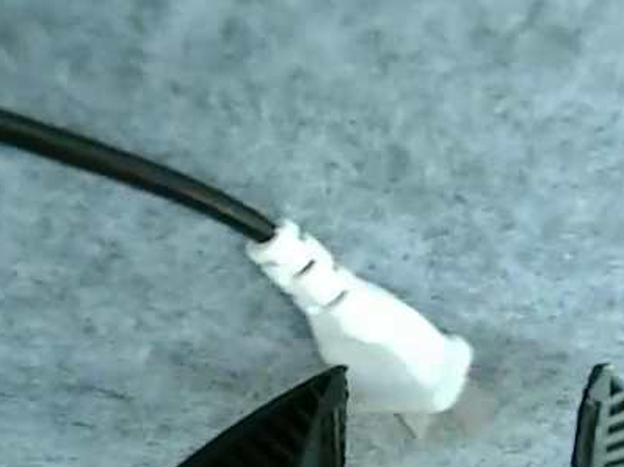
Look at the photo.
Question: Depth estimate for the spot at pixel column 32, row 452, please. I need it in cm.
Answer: In camera coordinates, the spot at pixel column 32, row 452 has a depth of 14.8 cm.

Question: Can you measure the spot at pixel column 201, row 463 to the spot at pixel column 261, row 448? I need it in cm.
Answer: The 3D distance between the spot at pixel column 201, row 463 and the spot at pixel column 261, row 448 comes to 0.9 cm.

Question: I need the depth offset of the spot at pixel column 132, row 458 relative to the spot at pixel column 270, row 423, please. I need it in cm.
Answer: How much farther the spot at pixel column 132, row 458 is than the spot at pixel column 270, row 423 from the camera: 3.8 cm.

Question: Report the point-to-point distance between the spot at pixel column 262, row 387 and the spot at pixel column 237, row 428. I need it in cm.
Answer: In the real scene, the spot at pixel column 262, row 387 and the spot at pixel column 237, row 428 are separated by 1.9 cm, point to point.

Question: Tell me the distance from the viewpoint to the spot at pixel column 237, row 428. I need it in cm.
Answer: The distance from the camera to the spot at pixel column 237, row 428 is 11.0 cm.

